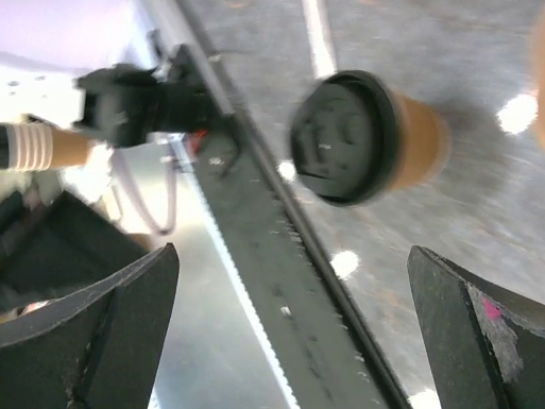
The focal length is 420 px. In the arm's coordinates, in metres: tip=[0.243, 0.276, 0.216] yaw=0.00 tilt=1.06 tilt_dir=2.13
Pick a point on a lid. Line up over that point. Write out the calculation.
Lid: at (345, 130)
Spot straight below the gripper: (490, 221)
Error right in the image ~ -0.050 m
Error up in the image ~ 0.060 m
Image right, in the arm's axes = (cos(yaw), sin(yaw)) = (cos(0.00), sin(0.00)) = (1.000, 0.000)
Image up, in the arm's axes = (-sin(yaw), cos(yaw)) = (0.000, 1.000)
Move = error right * image right + error up * image up = -0.050 * (1.000, 0.000) + 0.060 * (0.000, 1.000) = (-0.050, 0.060) m
New position = tip + move = (0.243, 0.276) + (-0.050, 0.060) = (0.193, 0.336) m
Distance to move = sqrt((-0.050)**2 + 0.060**2) = 0.078 m
Lined up to begin with (within 0.02 m)? 0.078 >= 0.02, so no
